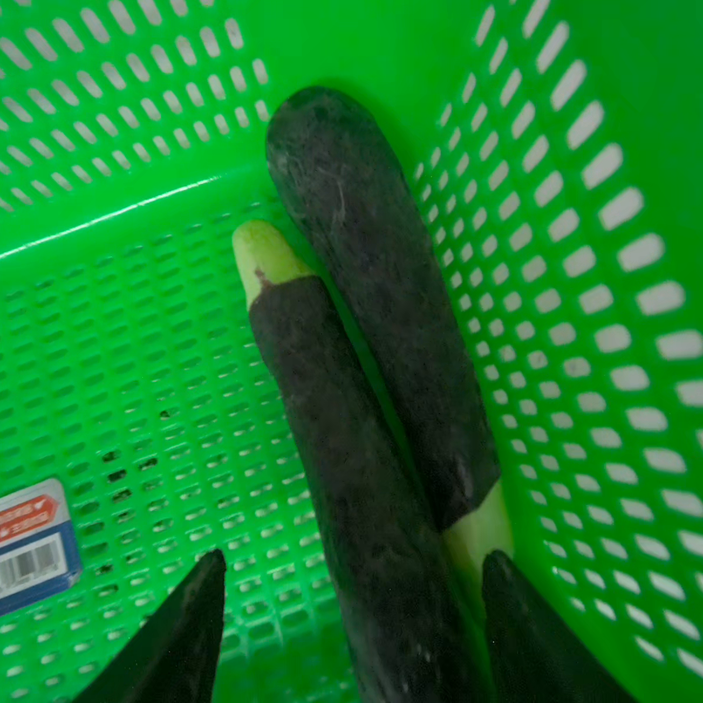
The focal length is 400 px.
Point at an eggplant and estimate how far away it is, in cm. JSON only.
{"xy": [336, 171], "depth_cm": 11.2}
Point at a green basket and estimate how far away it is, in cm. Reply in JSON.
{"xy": [676, 240], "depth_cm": 6.3}
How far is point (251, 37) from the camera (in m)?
0.102
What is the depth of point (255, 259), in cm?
11.7
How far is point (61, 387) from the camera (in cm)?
14.2
